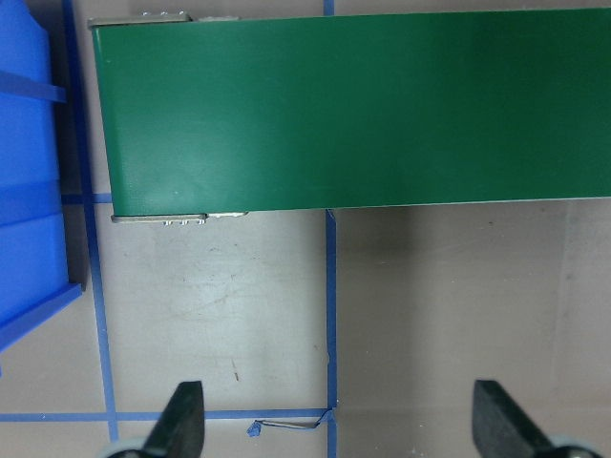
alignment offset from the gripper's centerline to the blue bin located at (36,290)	Left by 10.0in, then down by 0.8in
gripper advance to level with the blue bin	8.9in
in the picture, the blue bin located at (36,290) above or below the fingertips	Above
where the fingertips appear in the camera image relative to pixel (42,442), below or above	Above
